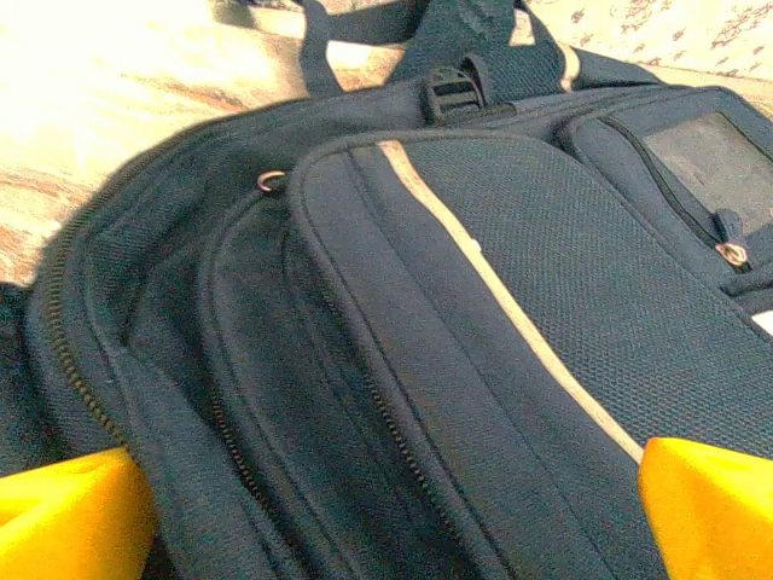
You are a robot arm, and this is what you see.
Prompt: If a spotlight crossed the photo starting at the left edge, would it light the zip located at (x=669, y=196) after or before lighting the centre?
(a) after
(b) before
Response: a

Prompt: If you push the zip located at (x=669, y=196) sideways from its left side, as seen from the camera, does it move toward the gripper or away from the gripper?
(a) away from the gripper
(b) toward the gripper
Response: a

